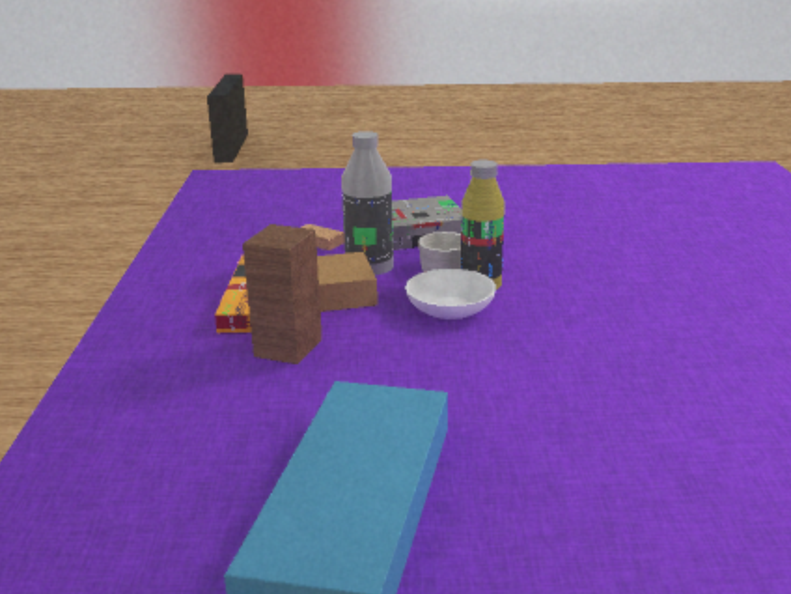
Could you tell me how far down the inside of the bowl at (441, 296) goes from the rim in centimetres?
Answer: 2.5
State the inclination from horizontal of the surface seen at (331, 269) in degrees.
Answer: 0
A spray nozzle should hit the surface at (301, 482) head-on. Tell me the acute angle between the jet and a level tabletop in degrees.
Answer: 90
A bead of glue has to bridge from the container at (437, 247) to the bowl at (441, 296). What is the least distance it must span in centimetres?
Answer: 3.7
